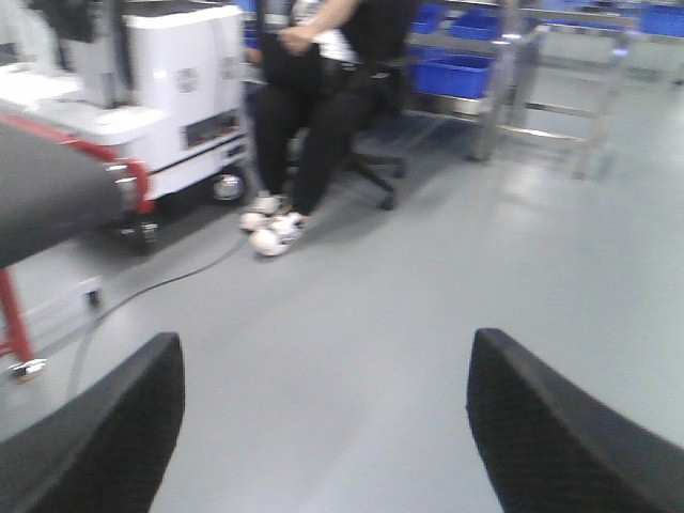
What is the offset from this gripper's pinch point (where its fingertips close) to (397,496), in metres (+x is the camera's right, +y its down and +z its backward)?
(0.148, 0.559, -1.069)

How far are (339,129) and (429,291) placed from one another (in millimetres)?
671

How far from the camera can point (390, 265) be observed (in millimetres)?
1985

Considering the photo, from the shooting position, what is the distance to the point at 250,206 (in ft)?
7.792

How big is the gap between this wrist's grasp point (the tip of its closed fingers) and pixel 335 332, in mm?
1558

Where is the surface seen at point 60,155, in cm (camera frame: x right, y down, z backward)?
(-43.3, -12.5, -85.3)

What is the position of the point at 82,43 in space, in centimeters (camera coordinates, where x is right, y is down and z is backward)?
(-83.6, -64.3, -179.6)

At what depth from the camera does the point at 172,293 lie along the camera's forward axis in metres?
1.820

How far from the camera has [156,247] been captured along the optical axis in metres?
2.067

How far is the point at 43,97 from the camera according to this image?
1954mm

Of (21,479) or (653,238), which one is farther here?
(653,238)

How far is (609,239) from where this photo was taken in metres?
2.167

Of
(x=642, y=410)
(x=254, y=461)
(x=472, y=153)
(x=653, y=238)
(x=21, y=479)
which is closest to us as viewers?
(x=21, y=479)

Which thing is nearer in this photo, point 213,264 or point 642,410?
point 642,410

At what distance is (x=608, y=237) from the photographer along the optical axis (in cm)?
218.5

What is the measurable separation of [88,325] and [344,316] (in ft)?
2.654

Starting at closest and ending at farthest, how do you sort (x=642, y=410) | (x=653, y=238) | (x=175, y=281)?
(x=642, y=410) < (x=175, y=281) < (x=653, y=238)

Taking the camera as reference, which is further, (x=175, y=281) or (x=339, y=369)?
(x=175, y=281)

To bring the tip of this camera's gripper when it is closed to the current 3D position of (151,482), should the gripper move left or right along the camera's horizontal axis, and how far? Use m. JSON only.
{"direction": "left", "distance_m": 0.034}

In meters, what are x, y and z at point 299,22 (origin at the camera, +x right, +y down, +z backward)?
(-0.111, -0.764, -1.923)

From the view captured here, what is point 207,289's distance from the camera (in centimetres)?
184.1

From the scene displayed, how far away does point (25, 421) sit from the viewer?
1343 mm

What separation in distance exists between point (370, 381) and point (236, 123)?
124.5 centimetres

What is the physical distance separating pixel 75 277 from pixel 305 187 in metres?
0.892

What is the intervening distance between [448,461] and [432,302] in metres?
0.609

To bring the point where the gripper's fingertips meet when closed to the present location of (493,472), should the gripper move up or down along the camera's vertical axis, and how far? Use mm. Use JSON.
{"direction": "down", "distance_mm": 19}
